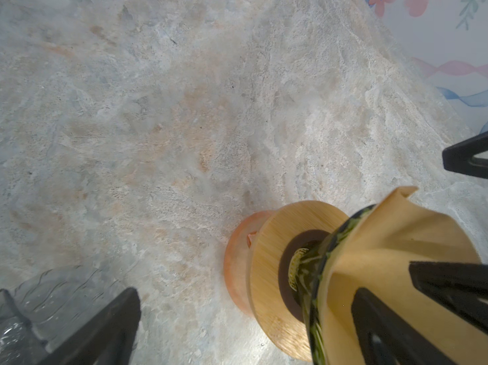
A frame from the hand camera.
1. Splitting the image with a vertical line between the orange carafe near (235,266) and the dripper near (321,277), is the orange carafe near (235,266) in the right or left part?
left
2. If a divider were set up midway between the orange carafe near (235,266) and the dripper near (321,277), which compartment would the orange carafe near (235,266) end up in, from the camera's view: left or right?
left
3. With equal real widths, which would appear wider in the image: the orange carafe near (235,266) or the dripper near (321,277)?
the dripper
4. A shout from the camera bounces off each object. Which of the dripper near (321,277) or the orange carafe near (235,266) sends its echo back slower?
the orange carafe
